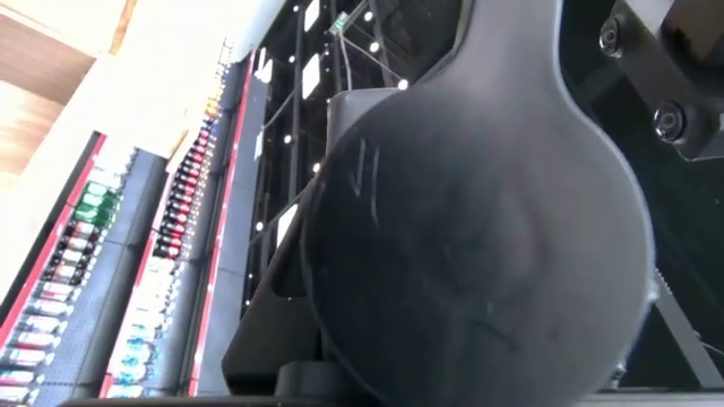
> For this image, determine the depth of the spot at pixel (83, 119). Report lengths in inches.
21.7
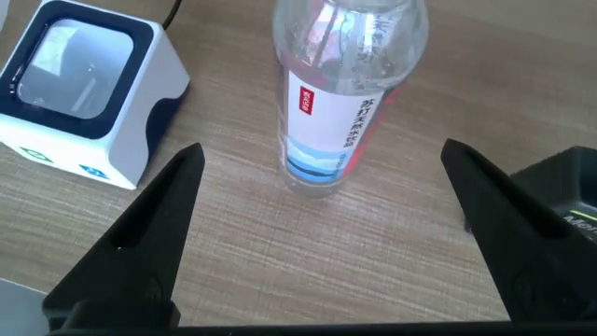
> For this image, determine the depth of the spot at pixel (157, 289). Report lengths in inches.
3.0
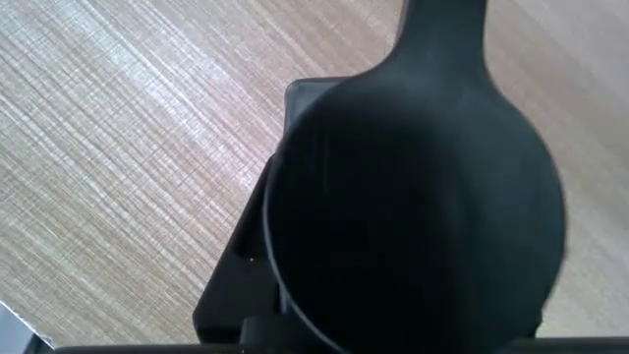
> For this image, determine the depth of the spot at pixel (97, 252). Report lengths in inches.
6.5
